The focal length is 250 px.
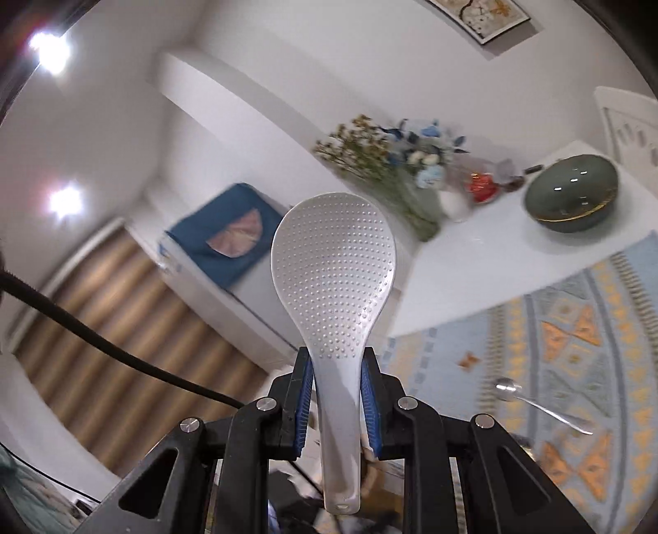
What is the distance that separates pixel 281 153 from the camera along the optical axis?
2.747 ft

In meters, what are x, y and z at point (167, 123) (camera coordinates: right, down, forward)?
(-1.053, -1.087, 1.108)

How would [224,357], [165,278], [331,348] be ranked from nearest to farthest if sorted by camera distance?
[331,348] < [165,278] < [224,357]

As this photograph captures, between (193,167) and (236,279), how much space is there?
2.960 feet

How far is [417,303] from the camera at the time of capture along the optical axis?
682 millimetres

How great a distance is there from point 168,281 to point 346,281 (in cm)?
145.9

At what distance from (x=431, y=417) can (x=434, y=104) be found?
939mm

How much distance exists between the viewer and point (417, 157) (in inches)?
29.28

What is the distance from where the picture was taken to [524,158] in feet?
1.96

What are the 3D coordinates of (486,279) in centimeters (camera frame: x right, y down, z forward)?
(36.1, -2.9, 50.7)

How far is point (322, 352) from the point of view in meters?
0.12

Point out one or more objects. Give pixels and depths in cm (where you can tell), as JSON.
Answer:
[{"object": "white dimpled rice paddle", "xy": [333, 267], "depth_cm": 12.6}, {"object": "small metal spoon", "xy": [535, 404], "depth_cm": 22.8}, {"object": "green bowl", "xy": [572, 199]}, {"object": "flower vase", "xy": [424, 205], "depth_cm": 88.8}]

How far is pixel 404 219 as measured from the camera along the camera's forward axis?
3.036ft

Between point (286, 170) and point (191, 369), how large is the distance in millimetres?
1310

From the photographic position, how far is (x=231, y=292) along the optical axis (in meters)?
1.06

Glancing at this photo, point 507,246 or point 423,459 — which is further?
point 507,246

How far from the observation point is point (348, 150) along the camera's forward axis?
30.95 inches

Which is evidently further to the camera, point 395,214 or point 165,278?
point 165,278
